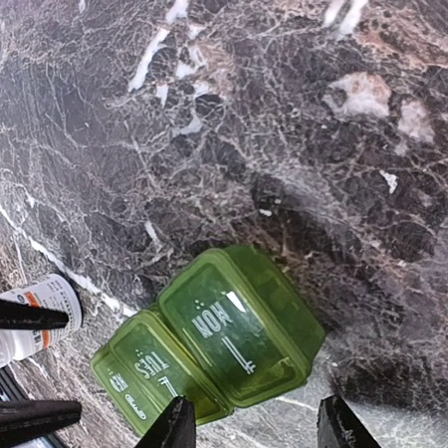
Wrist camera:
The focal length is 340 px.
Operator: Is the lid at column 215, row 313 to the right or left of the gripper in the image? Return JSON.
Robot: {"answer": "left"}
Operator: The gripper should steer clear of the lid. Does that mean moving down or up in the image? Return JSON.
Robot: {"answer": "down"}
